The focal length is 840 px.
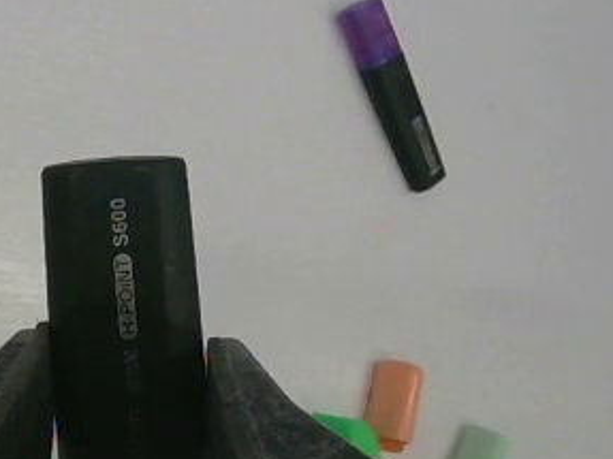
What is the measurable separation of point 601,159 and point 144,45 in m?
0.352

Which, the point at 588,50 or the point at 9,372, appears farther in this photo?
the point at 588,50

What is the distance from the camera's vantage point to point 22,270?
318 mm

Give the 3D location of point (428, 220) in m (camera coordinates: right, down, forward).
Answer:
(0.065, -0.004, 0.477)

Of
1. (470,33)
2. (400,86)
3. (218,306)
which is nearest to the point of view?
(218,306)

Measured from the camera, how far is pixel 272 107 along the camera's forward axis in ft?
1.346

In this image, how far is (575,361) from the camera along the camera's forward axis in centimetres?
55.7

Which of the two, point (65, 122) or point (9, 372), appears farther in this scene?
point (65, 122)

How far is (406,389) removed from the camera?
426 mm

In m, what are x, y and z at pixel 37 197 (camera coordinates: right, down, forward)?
(-0.108, -0.013, 0.325)

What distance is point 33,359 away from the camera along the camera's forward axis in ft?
0.415

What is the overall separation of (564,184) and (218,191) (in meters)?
0.272

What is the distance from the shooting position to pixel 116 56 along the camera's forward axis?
355 mm

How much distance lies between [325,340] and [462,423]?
4.41 inches

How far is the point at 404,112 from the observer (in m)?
0.451

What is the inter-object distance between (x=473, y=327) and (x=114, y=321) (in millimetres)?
384

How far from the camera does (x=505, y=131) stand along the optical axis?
0.529 metres

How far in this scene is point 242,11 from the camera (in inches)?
15.87

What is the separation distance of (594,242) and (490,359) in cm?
13.3

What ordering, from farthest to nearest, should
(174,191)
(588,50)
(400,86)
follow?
(588,50)
(400,86)
(174,191)

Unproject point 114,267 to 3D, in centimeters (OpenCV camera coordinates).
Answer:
(-3.1, 0.6, 13.2)

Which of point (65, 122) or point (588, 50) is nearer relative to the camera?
point (65, 122)
